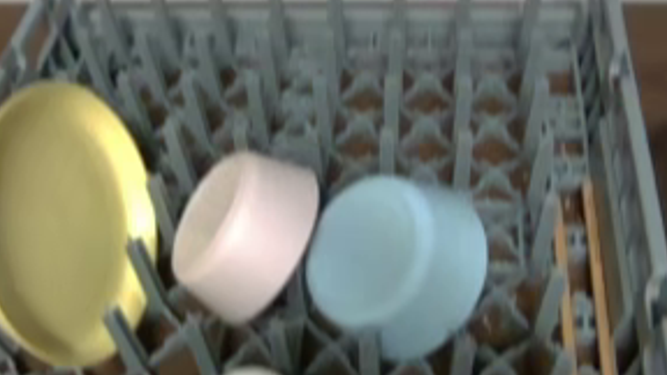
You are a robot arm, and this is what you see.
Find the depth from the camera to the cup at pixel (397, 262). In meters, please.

0.440 m

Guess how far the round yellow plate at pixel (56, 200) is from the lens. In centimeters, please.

50.3 cm

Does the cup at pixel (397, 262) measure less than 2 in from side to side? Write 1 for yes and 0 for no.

0

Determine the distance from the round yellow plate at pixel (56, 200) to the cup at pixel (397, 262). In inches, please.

8.9 in

